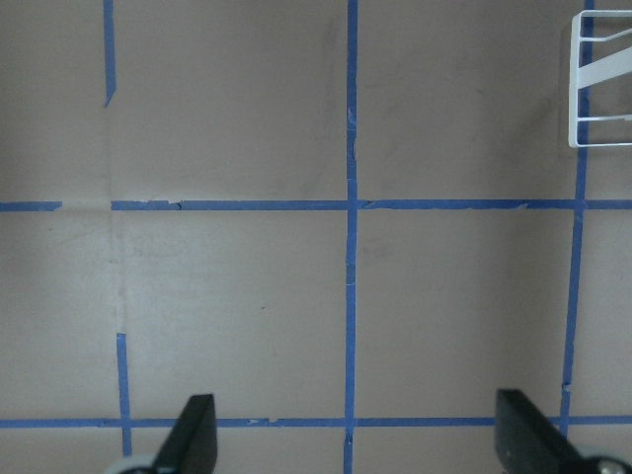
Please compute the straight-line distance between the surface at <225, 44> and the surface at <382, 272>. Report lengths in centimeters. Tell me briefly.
Roughly 28.1 cm.
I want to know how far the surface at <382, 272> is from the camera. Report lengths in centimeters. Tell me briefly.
Depth: 48.7 cm.
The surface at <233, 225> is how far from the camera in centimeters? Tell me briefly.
Approximately 48.0 cm.
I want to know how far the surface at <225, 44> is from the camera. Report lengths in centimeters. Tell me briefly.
Approximately 45.9 cm.
